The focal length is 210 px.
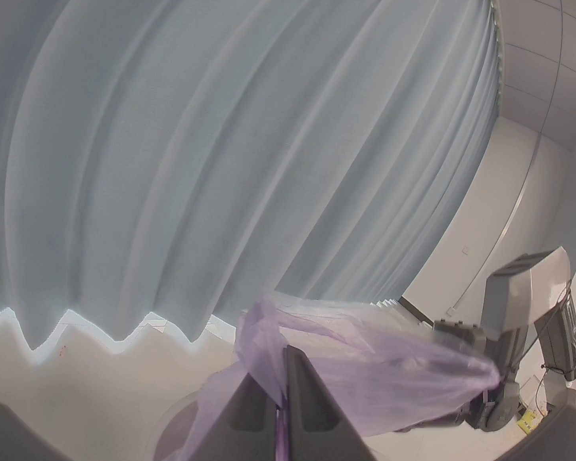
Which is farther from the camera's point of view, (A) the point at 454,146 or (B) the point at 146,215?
(A) the point at 454,146

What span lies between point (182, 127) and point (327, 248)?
541mm

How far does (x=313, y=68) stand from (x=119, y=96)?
345mm

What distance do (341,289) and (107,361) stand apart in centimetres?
94.2

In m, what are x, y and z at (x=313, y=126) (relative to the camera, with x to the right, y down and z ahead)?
(0.065, -0.253, 0.473)

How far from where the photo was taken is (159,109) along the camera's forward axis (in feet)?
0.799

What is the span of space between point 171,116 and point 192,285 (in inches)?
14.14

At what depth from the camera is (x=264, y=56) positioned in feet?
1.110

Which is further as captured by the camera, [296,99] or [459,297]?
[459,297]

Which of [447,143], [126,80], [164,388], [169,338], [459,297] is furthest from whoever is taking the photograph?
[459,297]

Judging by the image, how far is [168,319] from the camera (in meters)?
0.473

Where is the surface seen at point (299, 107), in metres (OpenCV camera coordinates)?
(0.024, -0.233, 0.359)

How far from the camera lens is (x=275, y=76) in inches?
13.86

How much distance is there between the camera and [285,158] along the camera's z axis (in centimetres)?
37.4

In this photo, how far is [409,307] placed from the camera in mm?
1963

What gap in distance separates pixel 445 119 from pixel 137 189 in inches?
47.42

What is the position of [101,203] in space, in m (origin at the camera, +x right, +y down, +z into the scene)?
(-0.314, -0.051, 0.269)

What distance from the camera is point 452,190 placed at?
1.345 m

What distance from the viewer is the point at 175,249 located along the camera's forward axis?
425 millimetres

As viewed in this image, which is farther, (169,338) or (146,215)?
(169,338)

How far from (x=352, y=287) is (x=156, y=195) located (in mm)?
1007

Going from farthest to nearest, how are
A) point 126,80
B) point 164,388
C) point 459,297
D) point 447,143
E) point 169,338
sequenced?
point 459,297, point 447,143, point 169,338, point 164,388, point 126,80

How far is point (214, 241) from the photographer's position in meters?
0.421
